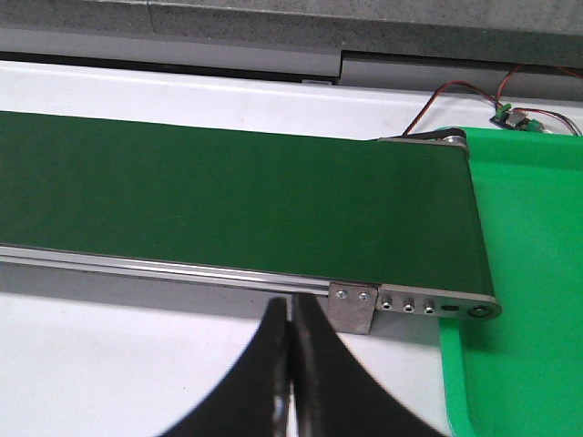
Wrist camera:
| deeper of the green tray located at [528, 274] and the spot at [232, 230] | The green tray located at [528, 274] |
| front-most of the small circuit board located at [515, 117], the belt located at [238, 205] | The belt |
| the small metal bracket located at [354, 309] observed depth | 32.2 centimetres |
